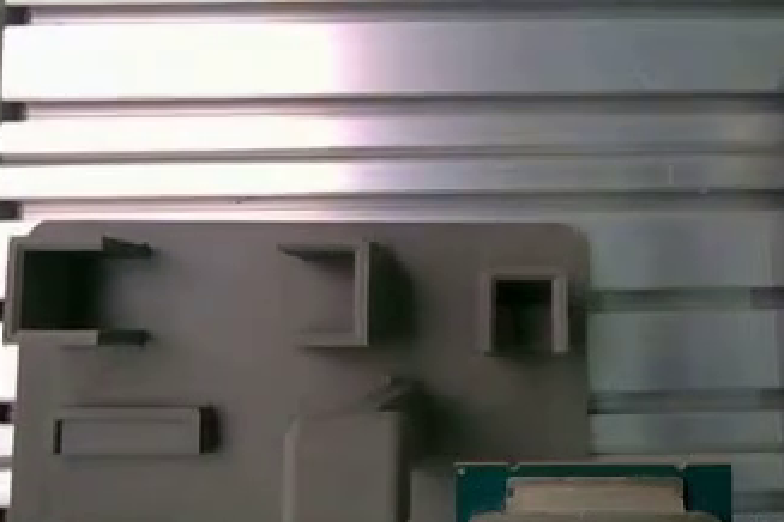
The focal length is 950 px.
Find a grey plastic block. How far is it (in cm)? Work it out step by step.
Pixel: (89, 432)
Endpoints: (56, 433), (209, 433)
Apparent span = 209 - 56 = 153 px
Physical span ≈ 5.8 cm
Distance from the camera = focal length * physical span / apparent span = 950 * 5.8 / 153 = 36.0 cm
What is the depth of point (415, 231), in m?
0.37
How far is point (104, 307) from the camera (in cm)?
36.6
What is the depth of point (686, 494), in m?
0.16
